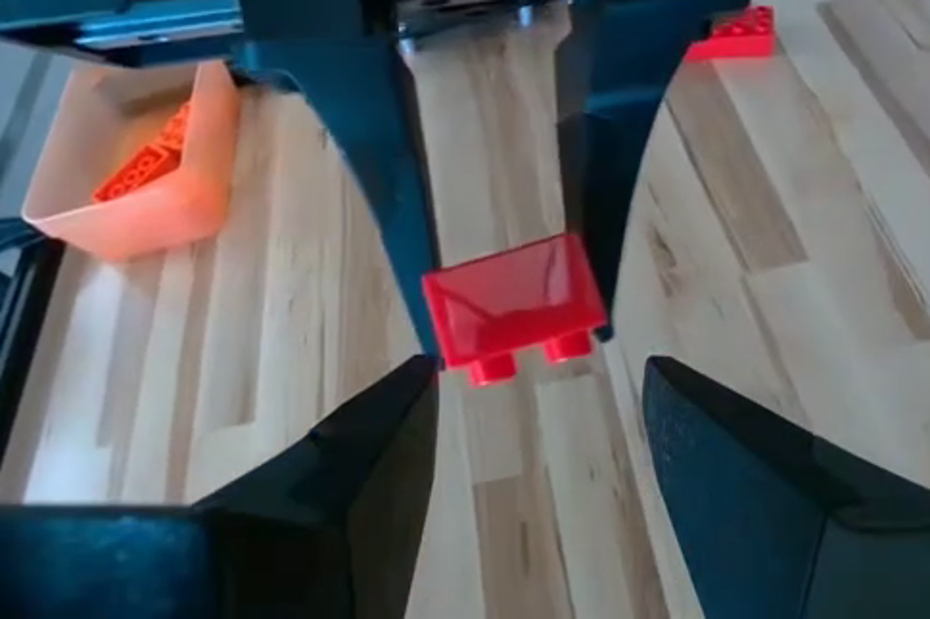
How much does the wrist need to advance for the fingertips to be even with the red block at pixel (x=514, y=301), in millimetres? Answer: 11 mm
